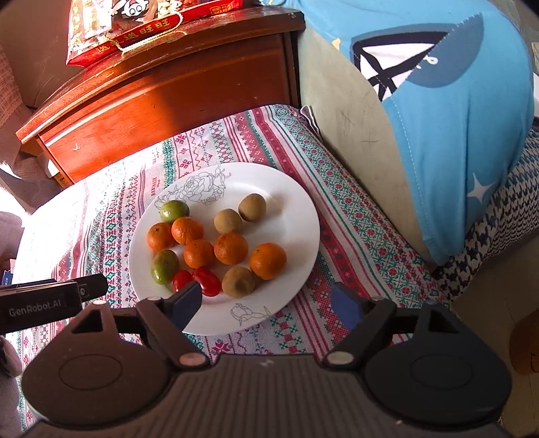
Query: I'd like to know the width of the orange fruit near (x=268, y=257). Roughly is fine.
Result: About 0.03 m.
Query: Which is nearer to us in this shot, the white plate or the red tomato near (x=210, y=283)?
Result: That would be the red tomato.
